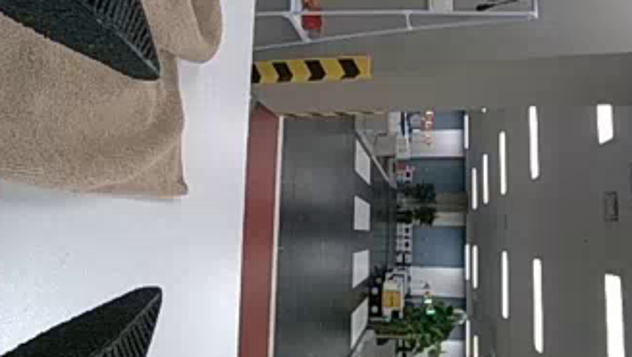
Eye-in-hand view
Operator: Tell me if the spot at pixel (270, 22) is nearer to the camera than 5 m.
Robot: Yes.
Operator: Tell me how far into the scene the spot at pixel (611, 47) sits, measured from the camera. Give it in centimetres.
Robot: That's 193.5 cm.
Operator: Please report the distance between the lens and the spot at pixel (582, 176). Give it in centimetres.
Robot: Close to 432.0 cm.
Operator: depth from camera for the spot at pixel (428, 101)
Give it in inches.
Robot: Its depth is about 106.3 in.
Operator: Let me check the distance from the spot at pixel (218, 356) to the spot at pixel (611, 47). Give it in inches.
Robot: Around 87.6 in, point to point.
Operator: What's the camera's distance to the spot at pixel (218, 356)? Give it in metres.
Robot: It's about 0.577 m away.
